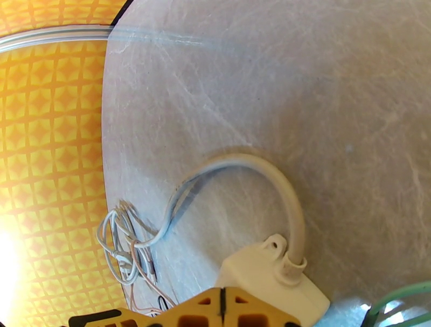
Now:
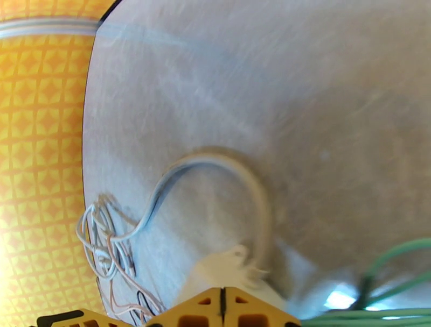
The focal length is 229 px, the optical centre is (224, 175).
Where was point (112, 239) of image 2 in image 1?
[135, 244]
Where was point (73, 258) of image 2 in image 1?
[96, 260]
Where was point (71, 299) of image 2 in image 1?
[95, 300]
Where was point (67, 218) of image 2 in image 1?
[90, 222]
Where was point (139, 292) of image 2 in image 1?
[160, 297]
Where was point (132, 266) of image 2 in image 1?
[154, 272]
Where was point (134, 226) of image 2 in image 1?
[153, 235]
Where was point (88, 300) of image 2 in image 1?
[111, 300]
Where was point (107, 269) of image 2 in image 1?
[127, 274]
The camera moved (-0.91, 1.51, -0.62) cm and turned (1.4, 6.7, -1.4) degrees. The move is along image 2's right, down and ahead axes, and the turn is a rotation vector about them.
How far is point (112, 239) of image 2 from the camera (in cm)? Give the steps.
Same point in image 1: (135, 244)
Lens distortion: too large to triangulate
Depth by eye ≈ 27.8 cm
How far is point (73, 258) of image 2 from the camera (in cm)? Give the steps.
Same point in image 1: (96, 260)
Lens distortion: too large to triangulate
Depth by eye ≈ 49.7 cm
